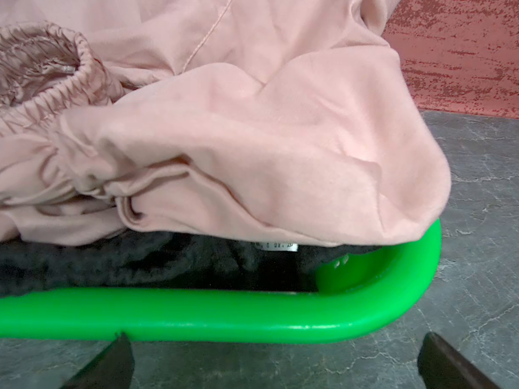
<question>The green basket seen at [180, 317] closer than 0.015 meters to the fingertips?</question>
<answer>Nope.</answer>
